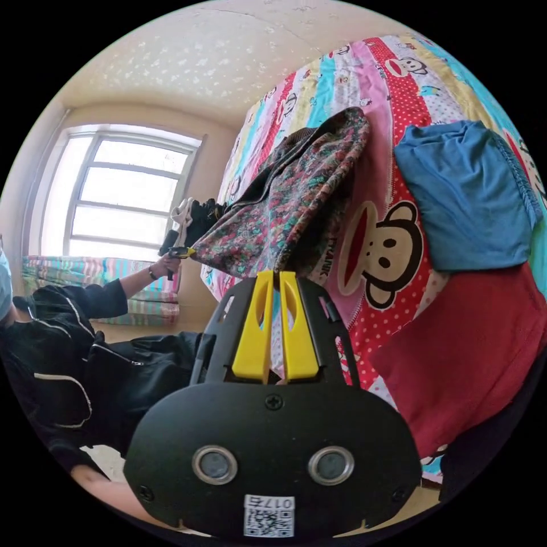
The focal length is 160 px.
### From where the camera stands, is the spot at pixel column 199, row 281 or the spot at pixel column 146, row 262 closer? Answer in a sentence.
The nearer one is the spot at pixel column 146, row 262.

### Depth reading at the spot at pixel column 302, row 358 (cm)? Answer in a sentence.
The spot at pixel column 302, row 358 sits about 6.4 cm away.

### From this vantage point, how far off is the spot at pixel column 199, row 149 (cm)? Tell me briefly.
105.8 cm from the camera.

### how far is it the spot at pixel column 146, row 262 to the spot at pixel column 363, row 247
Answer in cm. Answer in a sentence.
It comes to 148.5 cm.

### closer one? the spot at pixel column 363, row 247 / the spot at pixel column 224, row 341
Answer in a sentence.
It looks like the spot at pixel column 224, row 341 is nearer.

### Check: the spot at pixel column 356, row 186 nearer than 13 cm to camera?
No.

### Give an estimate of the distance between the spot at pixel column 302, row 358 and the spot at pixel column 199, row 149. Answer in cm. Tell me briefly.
Roughly 170.6 cm.

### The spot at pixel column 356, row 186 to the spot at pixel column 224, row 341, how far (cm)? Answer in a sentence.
I'd say 32.7 cm.

